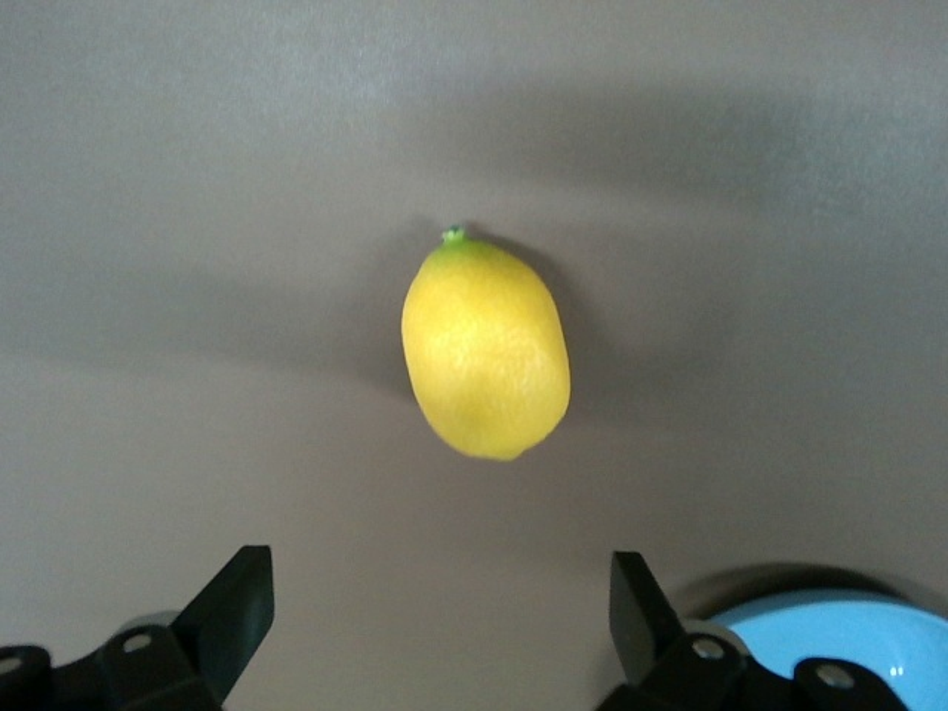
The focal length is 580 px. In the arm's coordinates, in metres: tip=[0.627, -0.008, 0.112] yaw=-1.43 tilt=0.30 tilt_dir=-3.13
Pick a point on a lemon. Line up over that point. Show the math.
Lemon: at (482, 332)
Where the gripper would land: (458, 458)
Gap right in the picture ~ 0.009 m
Gap up in the picture ~ 0.052 m
Picture right, in the arm's axes = (cos(yaw), sin(yaw)) = (cos(-1.43), sin(-1.43)) = (0.140, -0.990)
Picture up, in the arm's axes = (-sin(yaw), cos(yaw)) = (0.990, 0.140)
Move = gap right * picture right + gap up * picture up = 0.009 * (0.140, -0.990) + 0.052 * (0.990, 0.140) = (0.053, -0.002) m
New position = tip + move = (0.627, -0.008) + (0.053, -0.002) = (0.680, -0.010) m
Distance to move = sqrt(0.053**2 + (-0.002)**2) = 0.053 m
Lined up before moving (within 0.02 m)? 0.053 >= 0.02, so no
